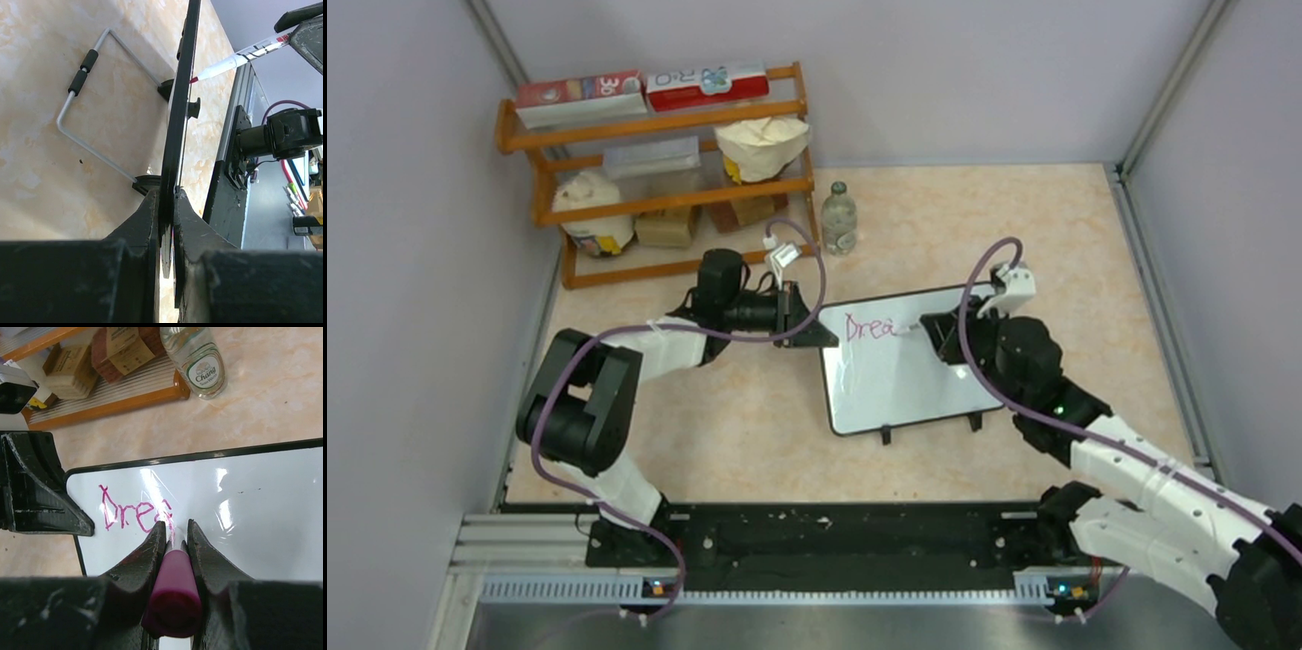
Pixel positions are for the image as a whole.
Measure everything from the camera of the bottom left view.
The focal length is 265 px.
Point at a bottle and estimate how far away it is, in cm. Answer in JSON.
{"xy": [196, 357], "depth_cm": 35.3}
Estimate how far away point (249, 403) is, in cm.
38.7
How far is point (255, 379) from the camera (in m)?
0.399
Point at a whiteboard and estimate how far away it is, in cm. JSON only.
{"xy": [293, 509], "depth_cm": 18.4}
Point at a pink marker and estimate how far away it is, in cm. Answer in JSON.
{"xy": [171, 596], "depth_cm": 6.9}
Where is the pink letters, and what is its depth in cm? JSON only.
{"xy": [138, 515], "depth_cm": 23.8}
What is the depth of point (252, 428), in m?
0.369
